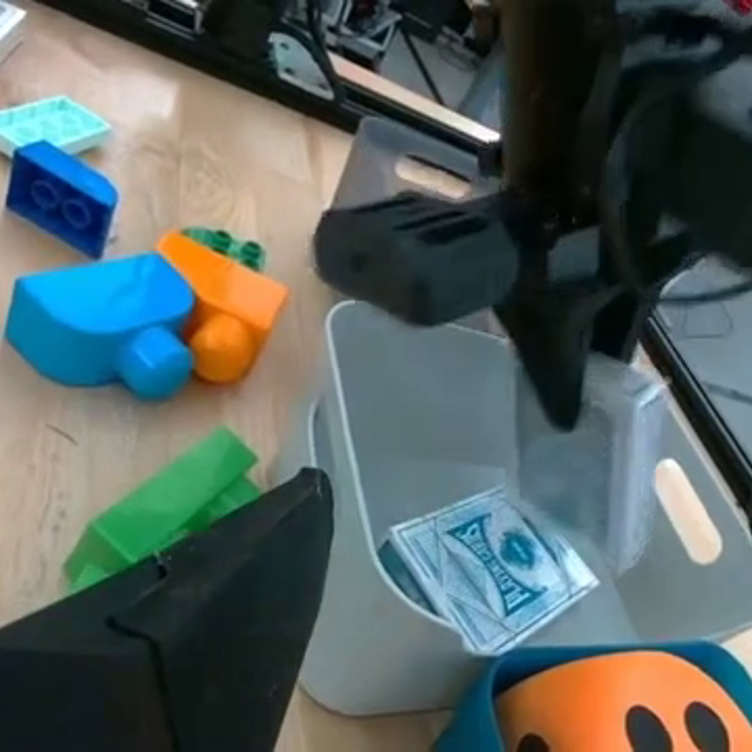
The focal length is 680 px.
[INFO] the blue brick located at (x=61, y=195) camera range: 12.2 inches.
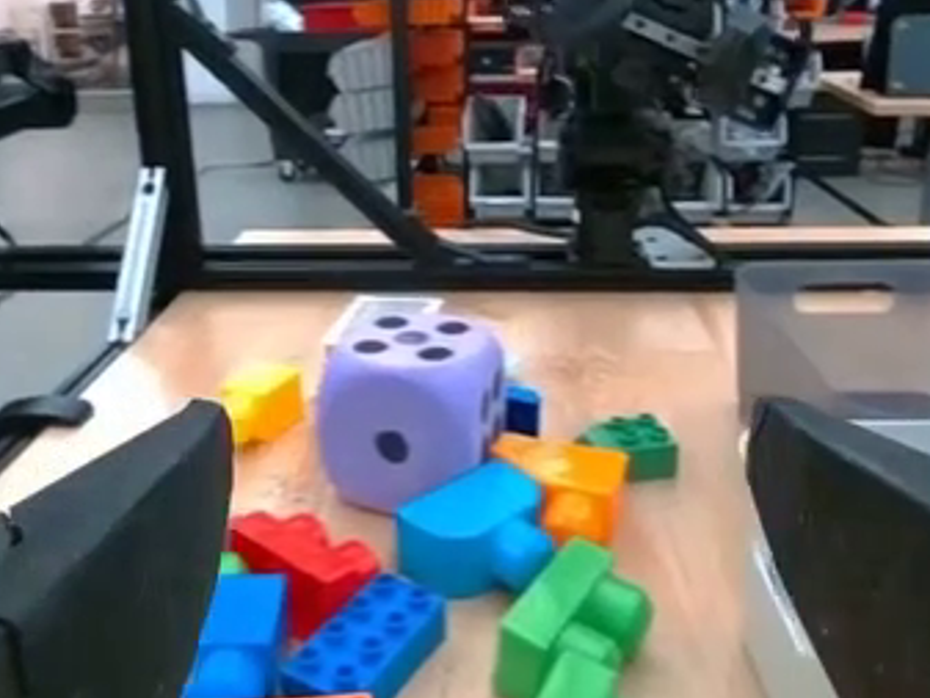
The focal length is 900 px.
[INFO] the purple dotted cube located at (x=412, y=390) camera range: 16.2 inches.
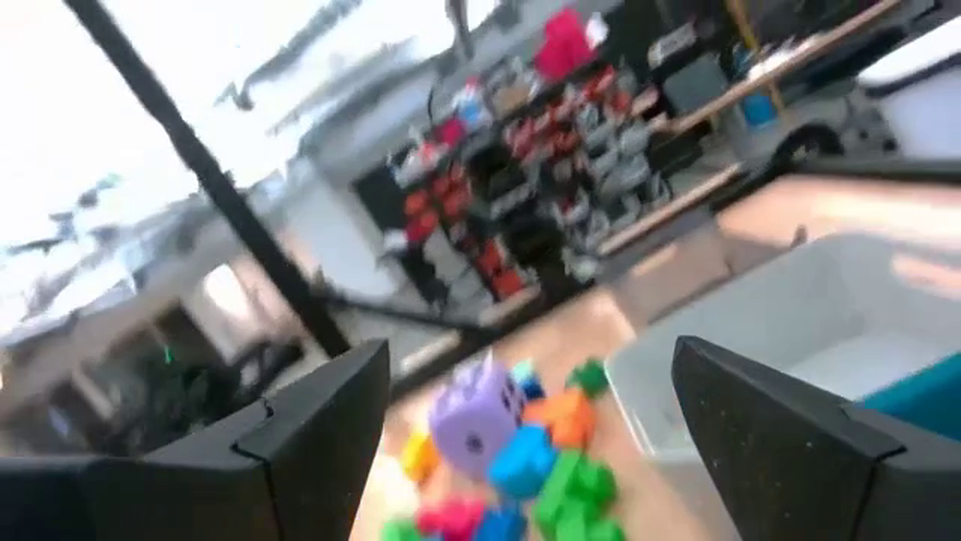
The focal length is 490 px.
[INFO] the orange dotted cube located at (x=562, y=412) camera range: 17.0 inches.
